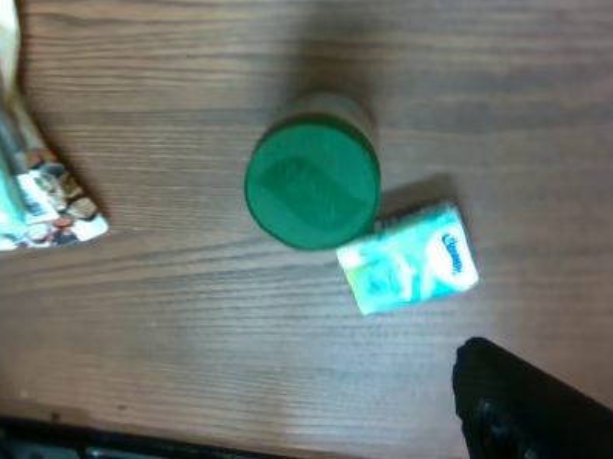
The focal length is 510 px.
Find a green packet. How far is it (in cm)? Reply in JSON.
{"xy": [408, 265], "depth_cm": 30.3}
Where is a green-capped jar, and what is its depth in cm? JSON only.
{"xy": [315, 173], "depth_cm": 23.9}
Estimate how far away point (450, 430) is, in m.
0.370
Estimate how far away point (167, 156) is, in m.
0.348
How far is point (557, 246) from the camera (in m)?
0.307
